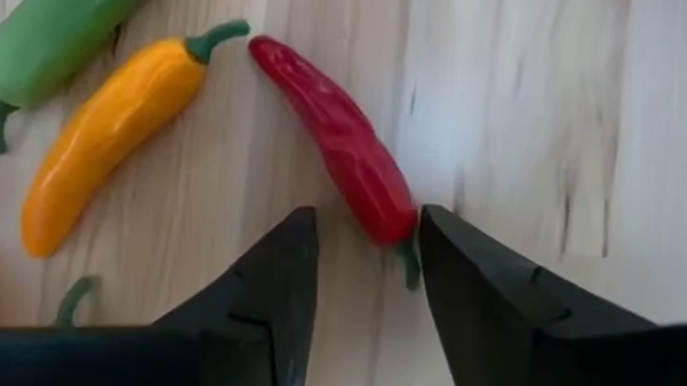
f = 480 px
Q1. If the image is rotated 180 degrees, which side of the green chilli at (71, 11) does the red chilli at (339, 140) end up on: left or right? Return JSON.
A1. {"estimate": "left"}

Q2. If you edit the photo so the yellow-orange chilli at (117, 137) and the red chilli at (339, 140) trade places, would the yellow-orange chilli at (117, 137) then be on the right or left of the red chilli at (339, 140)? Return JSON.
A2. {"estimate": "right"}

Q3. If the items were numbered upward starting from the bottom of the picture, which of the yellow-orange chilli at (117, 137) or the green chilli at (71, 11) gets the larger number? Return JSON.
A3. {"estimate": "the green chilli"}

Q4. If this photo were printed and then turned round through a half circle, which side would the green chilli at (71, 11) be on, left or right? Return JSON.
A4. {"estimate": "right"}

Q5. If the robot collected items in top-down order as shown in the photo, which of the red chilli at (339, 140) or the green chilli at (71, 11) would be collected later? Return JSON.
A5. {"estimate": "the red chilli"}

